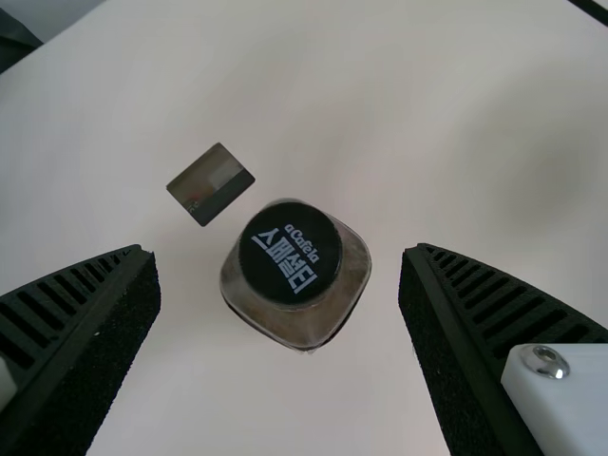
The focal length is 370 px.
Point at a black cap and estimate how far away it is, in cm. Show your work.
Position in the image: (290, 244)
Edge pixels: (242, 233), (336, 271)
Size in pixels = sqrt((336 - 242)**2 + (271 - 233)**2) = 101 px
Real size ~ 3.7 cm
Depth = focal length * real size / size in pixels = 370 * 3.7 / 101 = 13.6 cm
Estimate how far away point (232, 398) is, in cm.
27.5
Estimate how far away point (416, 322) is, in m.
0.11
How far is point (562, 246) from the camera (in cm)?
30.1
